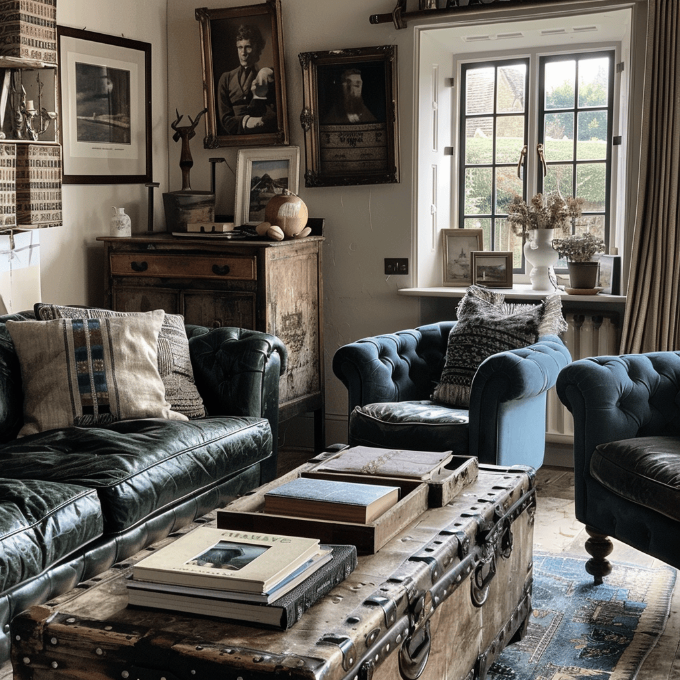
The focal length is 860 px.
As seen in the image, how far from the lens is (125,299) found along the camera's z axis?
4312 mm

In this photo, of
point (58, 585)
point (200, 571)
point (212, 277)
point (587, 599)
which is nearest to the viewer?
point (200, 571)

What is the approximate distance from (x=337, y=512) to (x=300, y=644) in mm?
478

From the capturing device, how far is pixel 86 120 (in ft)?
14.2

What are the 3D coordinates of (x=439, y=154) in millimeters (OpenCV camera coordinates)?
(540, -1004, 4664)

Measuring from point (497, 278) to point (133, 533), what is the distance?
101 inches

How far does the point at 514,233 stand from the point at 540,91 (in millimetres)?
758

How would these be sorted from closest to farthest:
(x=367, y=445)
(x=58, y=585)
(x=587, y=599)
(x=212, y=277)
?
(x=58, y=585) → (x=587, y=599) → (x=367, y=445) → (x=212, y=277)

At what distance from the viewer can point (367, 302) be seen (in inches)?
181

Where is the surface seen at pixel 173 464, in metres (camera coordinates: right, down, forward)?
(-0.52, 0.39, 2.70)

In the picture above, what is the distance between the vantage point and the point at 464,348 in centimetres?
353

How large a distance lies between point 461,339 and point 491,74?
1.82 m

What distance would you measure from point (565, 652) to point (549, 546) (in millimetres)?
856

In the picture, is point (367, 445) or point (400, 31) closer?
point (367, 445)

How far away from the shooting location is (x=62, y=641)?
143cm

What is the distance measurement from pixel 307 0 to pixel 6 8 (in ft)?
5.33

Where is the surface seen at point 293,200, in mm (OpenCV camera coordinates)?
(-230, -688, 4246)

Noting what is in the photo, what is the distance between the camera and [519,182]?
4645mm

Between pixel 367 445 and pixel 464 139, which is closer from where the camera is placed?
pixel 367 445

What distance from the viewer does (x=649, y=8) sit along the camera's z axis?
3.82 m

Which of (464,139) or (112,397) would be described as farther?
(464,139)

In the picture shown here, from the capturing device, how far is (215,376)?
3.34 metres

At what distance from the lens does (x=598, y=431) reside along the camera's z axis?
2723 mm
